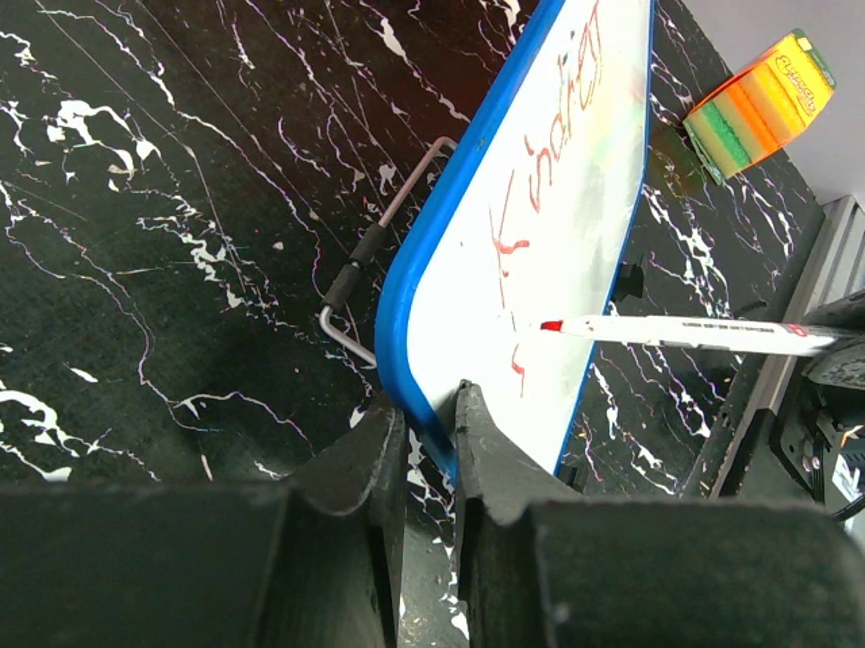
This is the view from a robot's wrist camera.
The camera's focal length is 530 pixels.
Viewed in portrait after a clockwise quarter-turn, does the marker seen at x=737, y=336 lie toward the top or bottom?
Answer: bottom
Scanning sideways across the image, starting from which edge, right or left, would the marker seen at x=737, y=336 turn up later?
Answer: left
